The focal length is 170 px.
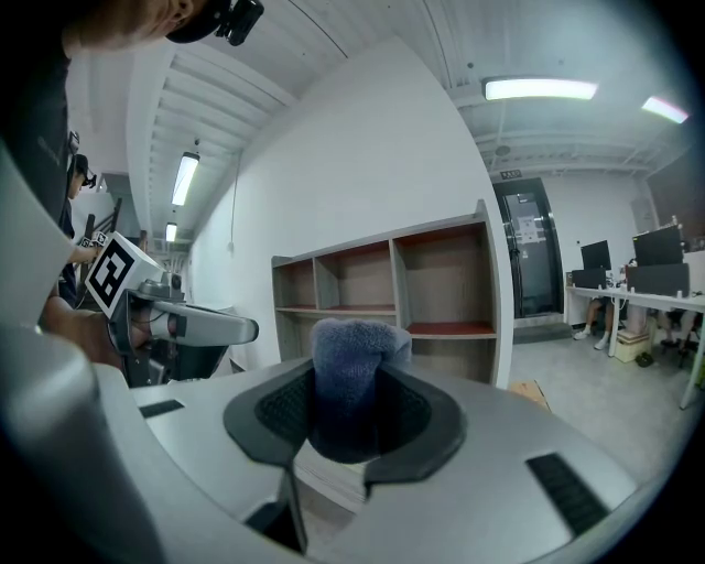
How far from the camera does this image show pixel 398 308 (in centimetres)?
44.7

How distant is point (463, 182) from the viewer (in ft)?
1.487

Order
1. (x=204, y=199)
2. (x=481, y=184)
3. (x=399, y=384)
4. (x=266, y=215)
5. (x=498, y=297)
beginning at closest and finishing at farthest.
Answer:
(x=399, y=384), (x=498, y=297), (x=481, y=184), (x=266, y=215), (x=204, y=199)

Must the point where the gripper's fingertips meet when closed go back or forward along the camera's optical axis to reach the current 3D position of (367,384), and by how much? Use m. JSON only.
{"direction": "back", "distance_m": 0.024}

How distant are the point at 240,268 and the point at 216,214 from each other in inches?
52.20

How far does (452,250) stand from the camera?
485mm

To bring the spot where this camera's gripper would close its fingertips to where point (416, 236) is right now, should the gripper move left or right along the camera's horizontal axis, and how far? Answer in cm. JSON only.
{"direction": "right", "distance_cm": 19.3}

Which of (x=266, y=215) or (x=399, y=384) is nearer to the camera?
(x=399, y=384)

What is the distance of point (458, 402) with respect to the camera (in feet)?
0.153

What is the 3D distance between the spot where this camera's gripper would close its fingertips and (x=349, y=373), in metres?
0.028

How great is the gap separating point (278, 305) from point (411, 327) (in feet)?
2.087

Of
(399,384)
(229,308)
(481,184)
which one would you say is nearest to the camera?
(399,384)

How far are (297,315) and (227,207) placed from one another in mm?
1715

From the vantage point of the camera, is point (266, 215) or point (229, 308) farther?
point (229, 308)

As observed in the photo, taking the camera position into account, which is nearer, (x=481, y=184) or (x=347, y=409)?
(x=347, y=409)

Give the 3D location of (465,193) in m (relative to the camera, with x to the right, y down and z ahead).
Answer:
(0.378, -0.279, 0.452)

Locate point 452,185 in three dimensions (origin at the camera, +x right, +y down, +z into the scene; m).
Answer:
(0.345, -0.314, 0.474)

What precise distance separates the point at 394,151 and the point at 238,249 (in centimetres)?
146.9

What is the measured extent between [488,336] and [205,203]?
3771 millimetres

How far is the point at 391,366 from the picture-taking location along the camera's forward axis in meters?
0.081

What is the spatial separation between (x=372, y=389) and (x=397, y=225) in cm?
58.5

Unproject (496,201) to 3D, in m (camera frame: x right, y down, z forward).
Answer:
(0.462, -0.244, 0.402)

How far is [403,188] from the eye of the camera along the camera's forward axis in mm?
569

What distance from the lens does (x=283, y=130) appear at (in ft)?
3.430

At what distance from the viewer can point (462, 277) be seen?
0.469 m

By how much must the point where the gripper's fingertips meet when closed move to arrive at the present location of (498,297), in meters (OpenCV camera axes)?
(0.349, -0.006, 0.204)

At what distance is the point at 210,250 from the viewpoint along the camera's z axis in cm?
194.5
